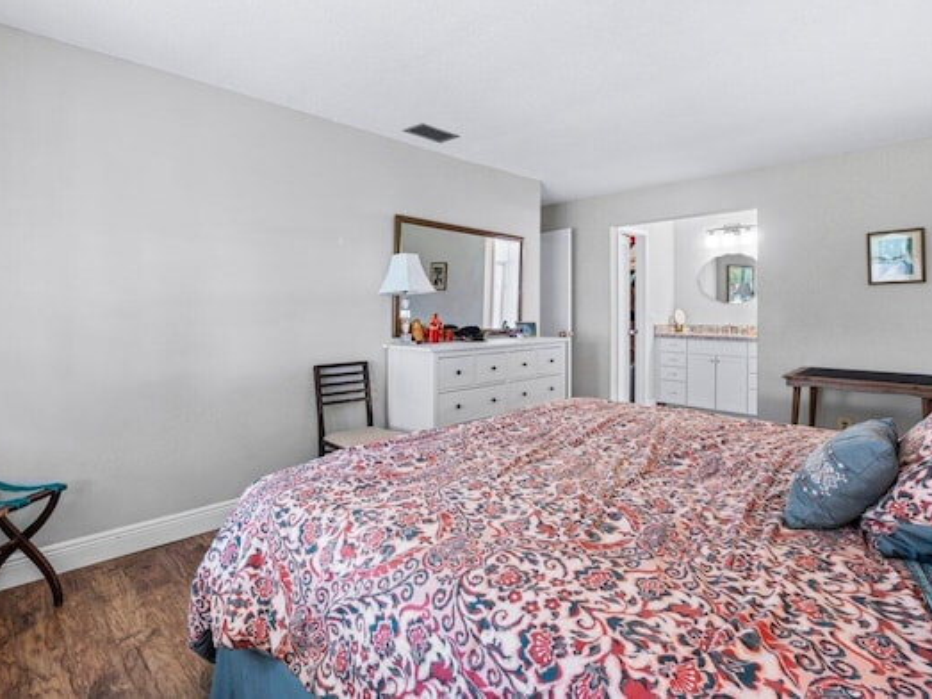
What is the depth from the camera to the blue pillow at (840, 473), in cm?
126.2
